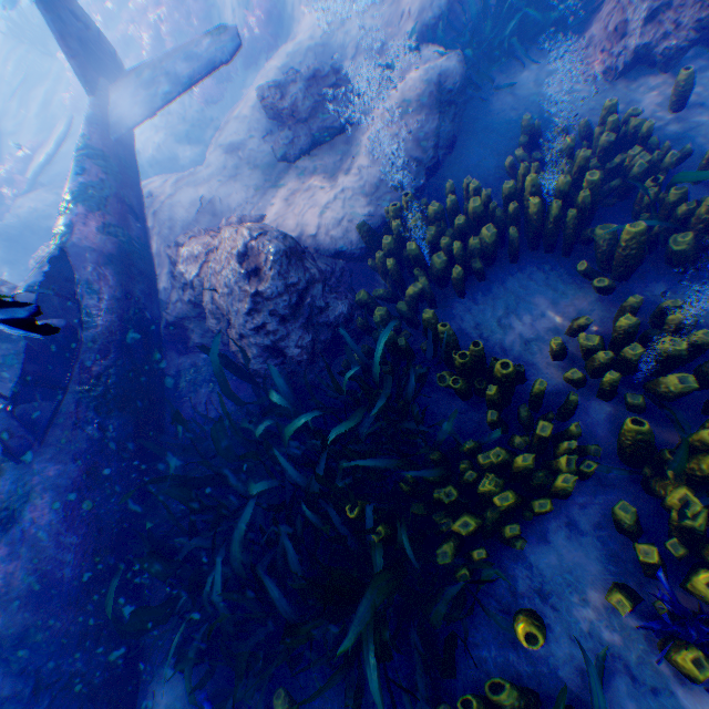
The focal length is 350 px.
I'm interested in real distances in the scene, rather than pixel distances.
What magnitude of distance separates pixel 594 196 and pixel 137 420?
556 centimetres

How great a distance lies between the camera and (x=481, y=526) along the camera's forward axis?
2.75m

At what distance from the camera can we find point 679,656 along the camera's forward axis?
1983mm

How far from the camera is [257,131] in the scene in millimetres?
6770

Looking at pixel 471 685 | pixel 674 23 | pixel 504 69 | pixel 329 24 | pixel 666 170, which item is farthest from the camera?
pixel 329 24

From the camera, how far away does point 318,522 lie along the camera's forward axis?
3.02 m

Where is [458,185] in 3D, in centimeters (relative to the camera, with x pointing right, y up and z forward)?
(146, 238, 500)

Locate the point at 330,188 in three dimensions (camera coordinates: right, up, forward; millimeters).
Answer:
(-325, 2259, 4836)

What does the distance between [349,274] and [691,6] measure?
188 inches

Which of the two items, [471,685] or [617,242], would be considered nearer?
[471,685]

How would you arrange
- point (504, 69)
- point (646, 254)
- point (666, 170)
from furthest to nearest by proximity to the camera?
point (504, 69)
point (666, 170)
point (646, 254)

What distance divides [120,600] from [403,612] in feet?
9.25

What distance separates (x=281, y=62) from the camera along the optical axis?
725cm

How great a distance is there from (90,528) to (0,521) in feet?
2.48

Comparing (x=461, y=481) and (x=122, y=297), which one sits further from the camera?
(x=122, y=297)

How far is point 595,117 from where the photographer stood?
4.64 metres

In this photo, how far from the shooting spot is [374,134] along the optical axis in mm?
4895

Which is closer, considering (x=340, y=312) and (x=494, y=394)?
(x=494, y=394)

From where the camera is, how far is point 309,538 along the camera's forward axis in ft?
11.5

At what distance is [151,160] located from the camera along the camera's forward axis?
39.9 ft

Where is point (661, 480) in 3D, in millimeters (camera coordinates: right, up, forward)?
(2219, -908, 2559)

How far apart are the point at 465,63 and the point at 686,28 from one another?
2892 mm

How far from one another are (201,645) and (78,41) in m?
8.86
